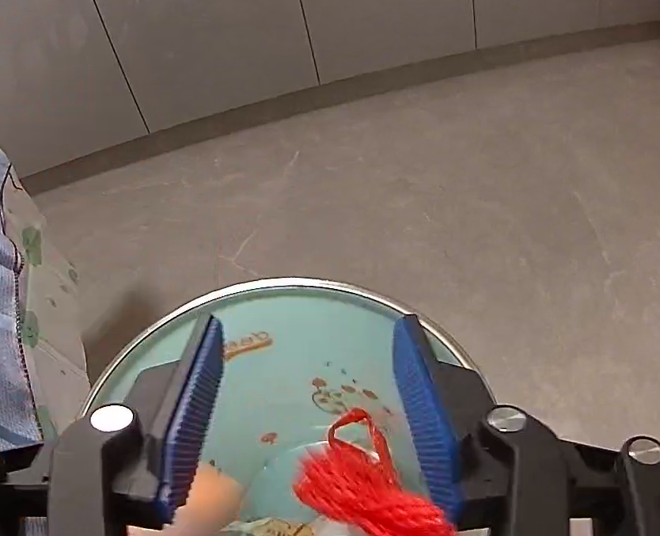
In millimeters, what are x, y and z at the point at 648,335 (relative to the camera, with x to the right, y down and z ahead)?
(473, 114, 612)

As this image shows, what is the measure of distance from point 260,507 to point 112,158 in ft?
3.278

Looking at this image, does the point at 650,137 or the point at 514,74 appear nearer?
the point at 650,137

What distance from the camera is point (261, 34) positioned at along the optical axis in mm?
965

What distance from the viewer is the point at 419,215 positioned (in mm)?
864

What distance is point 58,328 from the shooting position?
18.36 inches

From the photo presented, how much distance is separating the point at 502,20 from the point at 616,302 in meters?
0.753

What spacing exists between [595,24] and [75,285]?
1.359 m

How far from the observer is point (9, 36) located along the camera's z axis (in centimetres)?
81.5

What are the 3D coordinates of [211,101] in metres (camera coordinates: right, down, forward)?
(-0.274, -0.382, 1.061)

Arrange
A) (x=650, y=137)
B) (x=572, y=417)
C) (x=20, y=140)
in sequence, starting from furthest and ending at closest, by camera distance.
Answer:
(x=20, y=140)
(x=650, y=137)
(x=572, y=417)

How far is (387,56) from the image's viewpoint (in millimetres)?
1060

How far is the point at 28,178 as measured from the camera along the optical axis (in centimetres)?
110.1

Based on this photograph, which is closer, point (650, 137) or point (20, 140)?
point (650, 137)

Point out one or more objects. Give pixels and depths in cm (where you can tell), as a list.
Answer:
- red mesh net (375,511)
- bin (272,293): 28.1 cm

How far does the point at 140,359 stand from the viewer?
0.264 meters

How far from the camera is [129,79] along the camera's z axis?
97.2cm

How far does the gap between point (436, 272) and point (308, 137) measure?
0.484m
